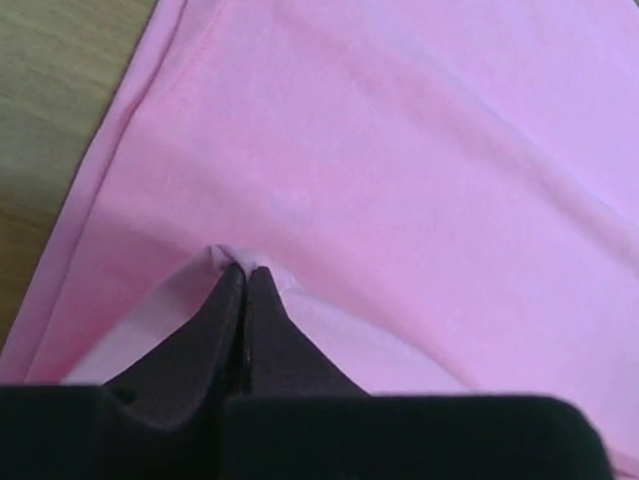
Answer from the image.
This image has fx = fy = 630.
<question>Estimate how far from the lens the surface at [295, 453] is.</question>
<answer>Around 1.3 inches</answer>
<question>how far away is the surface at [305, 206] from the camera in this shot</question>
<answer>Around 9.9 inches</answer>
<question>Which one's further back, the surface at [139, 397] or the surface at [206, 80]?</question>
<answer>The surface at [206, 80]</answer>
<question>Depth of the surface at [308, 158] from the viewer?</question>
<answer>Around 9.8 inches</answer>
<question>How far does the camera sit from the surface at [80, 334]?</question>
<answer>Around 8.2 inches</answer>
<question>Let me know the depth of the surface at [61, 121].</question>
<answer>Around 7.6 inches</answer>
